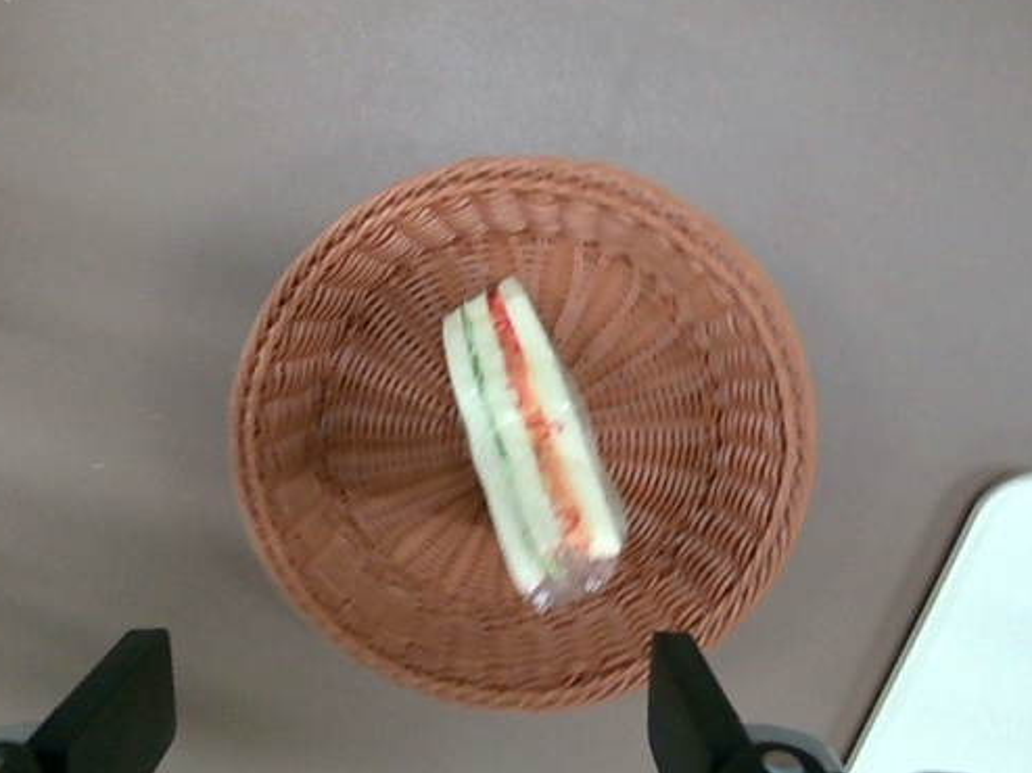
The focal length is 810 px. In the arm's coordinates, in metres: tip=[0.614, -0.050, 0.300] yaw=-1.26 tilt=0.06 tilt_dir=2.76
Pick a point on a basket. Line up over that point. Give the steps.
Basket: at (347, 498)
Spot straight below the gripper: (467, 391)
Offset right in the picture ~ -0.071 m
Offset up in the picture ~ -0.075 m
Picture right, in the arm's axes = (cos(yaw), sin(yaw)) = (cos(-1.26), sin(-1.26)) = (0.306, -0.952)
Picture up, in the arm's axes = (-sin(yaw), cos(yaw)) = (0.952, 0.306)
Move = offset right * picture right + offset up * picture up = -0.071 * (0.306, -0.952) + (-0.075) * (0.952, 0.306) = (-0.093, 0.045) m
Target = tip + move = (0.614, -0.050) + (-0.093, 0.045) = (0.521, -0.005) m
Distance to move = sqrt((-0.093)**2 + 0.045**2) = 0.103 m
Lined up before the move (within 0.02 m)? 0.103 >= 0.02, so no
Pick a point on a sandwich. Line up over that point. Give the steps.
Sandwich: at (531, 439)
Spot straight below the gripper: (467, 391)
Offset right in the picture ~ 0.030 m
Offset up in the picture ~ -0.016 m
Picture right, in the arm's axes = (cos(yaw), sin(yaw)) = (cos(-1.26), sin(-1.26)) = (0.306, -0.952)
Picture up, in the arm's axes = (-sin(yaw), cos(yaw)) = (0.952, 0.306)
Move = offset right * picture right + offset up * picture up = 0.030 * (0.306, -0.952) + (-0.016) * (0.952, 0.306) = (-0.006, -0.033) m
Target = tip + move = (0.614, -0.050) + (-0.006, -0.033) = (0.608, -0.083) m
Distance to move = sqrt((-0.006)**2 + (-0.033)**2) = 0.034 m
Lined up before the move (within 0.02 m)? 0.034 >= 0.02, so no
